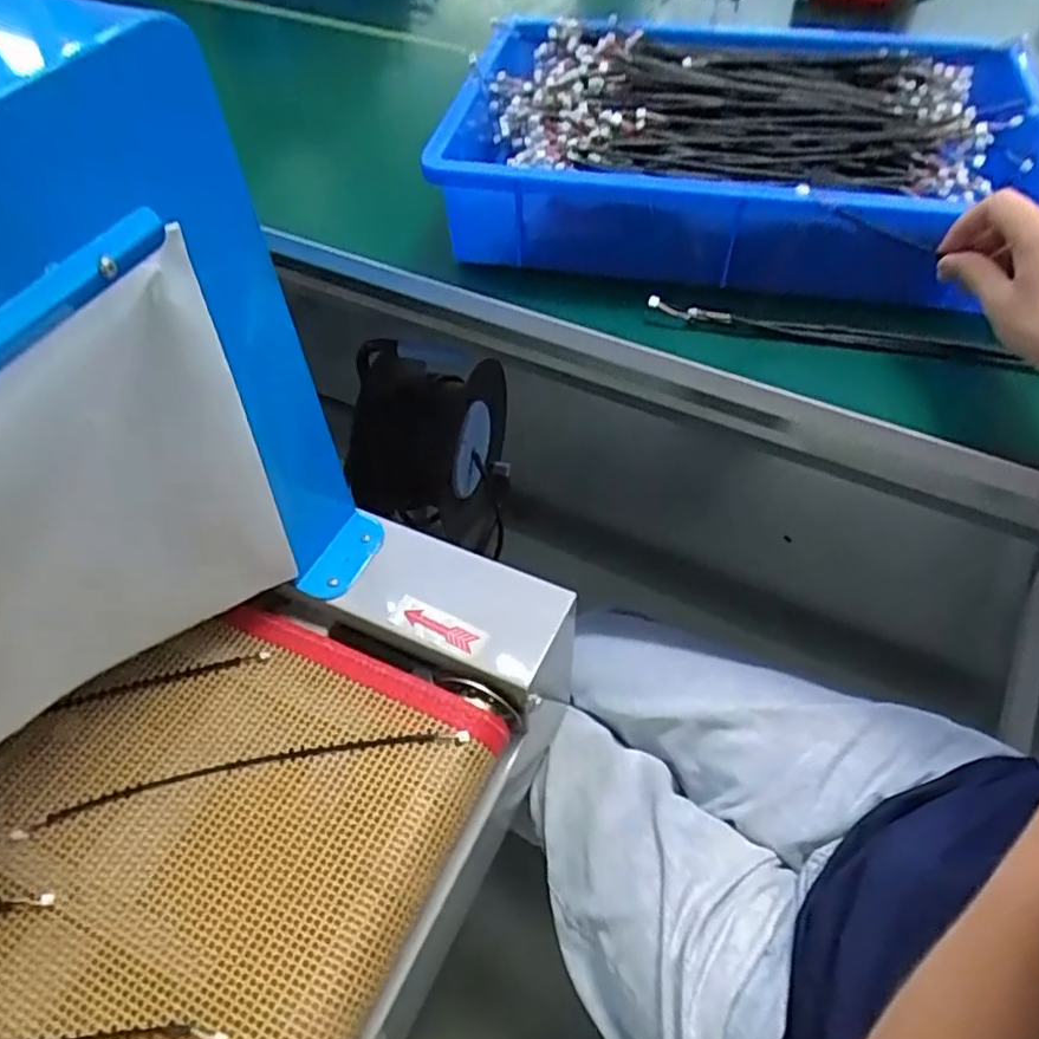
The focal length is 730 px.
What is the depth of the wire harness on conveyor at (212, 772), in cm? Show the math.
Opposite edges: (18, 827), (465, 732)
Physical size ≈ 29.4 cm
Size in the image = sqrt((465 - 18)^2 + (827 - 732)^2) = 457 px
Depth = focal length * physical size / size in the image = 730 * 29.4 / 457 = 47.0 cm
